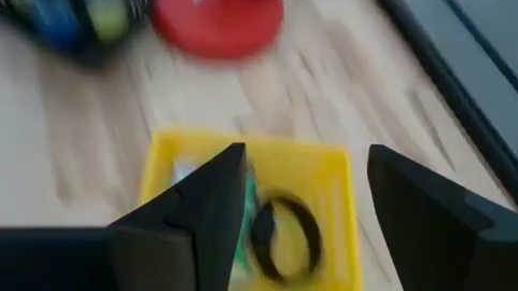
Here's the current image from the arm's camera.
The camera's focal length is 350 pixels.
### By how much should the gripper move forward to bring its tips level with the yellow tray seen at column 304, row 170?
Looks like 17.0 cm.

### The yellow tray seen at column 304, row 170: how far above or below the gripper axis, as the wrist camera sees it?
That's 11.1 cm down, gripper frame.

